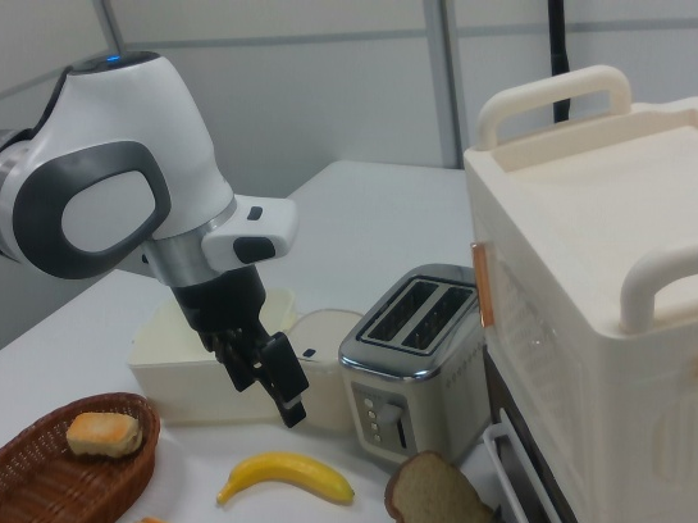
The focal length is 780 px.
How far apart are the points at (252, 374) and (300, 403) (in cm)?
5.2
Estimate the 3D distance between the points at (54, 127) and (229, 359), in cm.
30.1
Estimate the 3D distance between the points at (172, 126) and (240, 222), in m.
0.093
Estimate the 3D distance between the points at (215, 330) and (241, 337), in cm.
2.5
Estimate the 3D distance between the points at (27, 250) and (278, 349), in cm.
22.0
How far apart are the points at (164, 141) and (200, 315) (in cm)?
15.6
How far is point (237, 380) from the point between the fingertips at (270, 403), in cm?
4.6
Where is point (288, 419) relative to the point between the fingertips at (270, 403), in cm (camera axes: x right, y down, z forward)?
1.9, 0.9, -4.7
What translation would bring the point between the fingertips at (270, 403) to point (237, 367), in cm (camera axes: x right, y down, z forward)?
-3.4, -3.3, 1.9
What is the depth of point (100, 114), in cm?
54.5
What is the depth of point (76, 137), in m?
0.538
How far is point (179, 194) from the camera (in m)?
0.592
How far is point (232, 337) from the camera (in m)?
0.694
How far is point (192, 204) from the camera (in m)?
0.600
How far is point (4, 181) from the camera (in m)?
0.542
